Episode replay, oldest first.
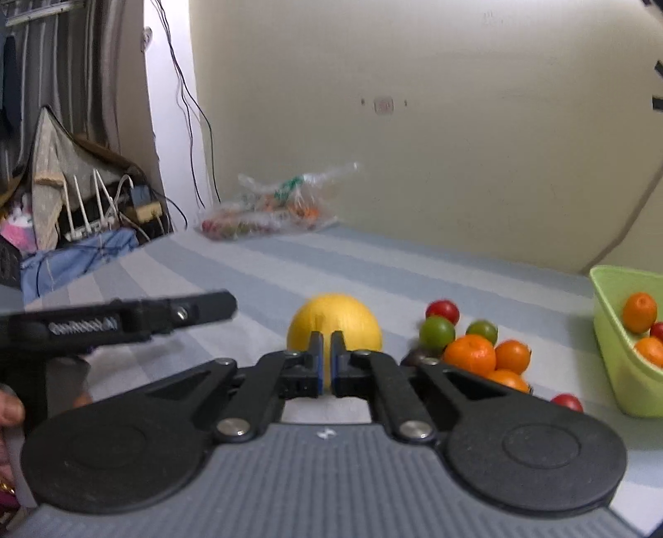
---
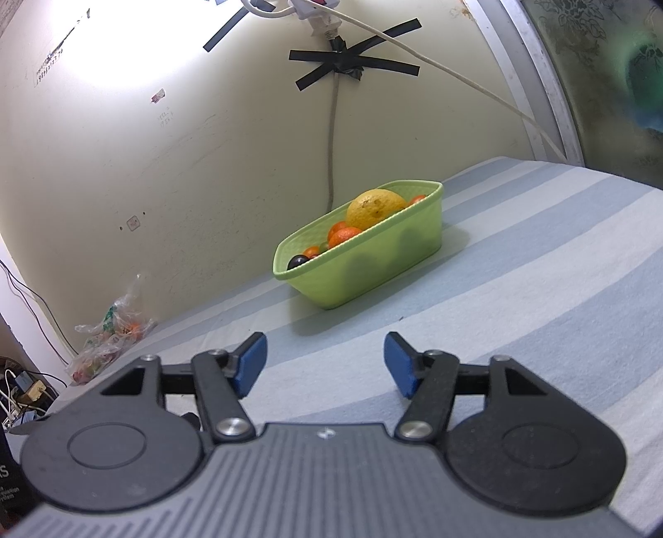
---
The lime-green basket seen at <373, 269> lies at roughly 26.5 centimetres from the camera.
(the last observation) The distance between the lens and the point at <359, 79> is 43.0 centimetres.
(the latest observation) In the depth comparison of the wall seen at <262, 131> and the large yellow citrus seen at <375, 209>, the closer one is the large yellow citrus.
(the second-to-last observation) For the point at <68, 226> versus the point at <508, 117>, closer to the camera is the point at <508, 117>.
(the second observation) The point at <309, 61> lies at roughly 42.7 centimetres from the camera.
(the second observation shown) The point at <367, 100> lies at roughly 44.8 centimetres from the camera.
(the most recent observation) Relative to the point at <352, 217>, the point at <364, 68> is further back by 12.6 centimetres.
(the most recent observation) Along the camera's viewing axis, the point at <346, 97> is 44.9 centimetres out.
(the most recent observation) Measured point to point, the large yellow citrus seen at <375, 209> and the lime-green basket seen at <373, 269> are 6.3 centimetres apart.
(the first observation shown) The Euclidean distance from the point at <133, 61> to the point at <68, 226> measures 52.7 centimetres.
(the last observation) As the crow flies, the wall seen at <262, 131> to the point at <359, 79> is 18.1 centimetres.
